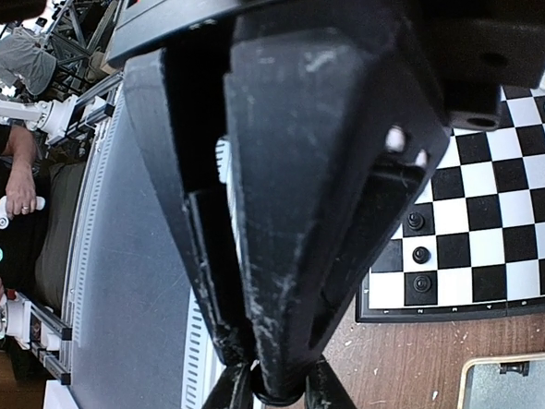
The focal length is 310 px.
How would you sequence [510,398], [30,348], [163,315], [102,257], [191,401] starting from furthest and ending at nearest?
1. [30,348]
2. [102,257]
3. [163,315]
4. [191,401]
5. [510,398]

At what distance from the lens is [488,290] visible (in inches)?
8.62

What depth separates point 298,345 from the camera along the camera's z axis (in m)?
0.06

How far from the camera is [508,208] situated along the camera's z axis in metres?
0.22

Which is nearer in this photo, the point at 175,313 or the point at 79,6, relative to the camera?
the point at 175,313

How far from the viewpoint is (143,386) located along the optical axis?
1.354 feet

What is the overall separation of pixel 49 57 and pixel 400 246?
9.273ft

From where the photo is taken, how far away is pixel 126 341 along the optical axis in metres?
0.46

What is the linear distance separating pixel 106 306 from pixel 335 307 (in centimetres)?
56.6

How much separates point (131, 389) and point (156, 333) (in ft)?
0.43

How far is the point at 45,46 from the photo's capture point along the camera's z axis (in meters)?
2.20

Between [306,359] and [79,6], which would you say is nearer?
[306,359]

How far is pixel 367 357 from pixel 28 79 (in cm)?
272.9

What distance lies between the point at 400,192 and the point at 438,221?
0.724ft

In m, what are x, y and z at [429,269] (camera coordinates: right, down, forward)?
(0.139, 0.058, 0.252)

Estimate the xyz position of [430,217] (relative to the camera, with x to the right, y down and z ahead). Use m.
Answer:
(0.145, 0.012, 0.262)

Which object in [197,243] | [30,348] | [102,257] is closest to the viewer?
[197,243]

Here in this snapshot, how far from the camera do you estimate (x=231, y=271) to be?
6.8 centimetres

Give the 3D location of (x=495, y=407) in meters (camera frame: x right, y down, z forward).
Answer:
(0.202, 0.186, 0.193)

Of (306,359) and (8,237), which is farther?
(8,237)

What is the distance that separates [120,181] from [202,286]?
0.59m

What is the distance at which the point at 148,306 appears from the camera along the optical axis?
0.44m

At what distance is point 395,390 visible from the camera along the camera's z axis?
24.9cm
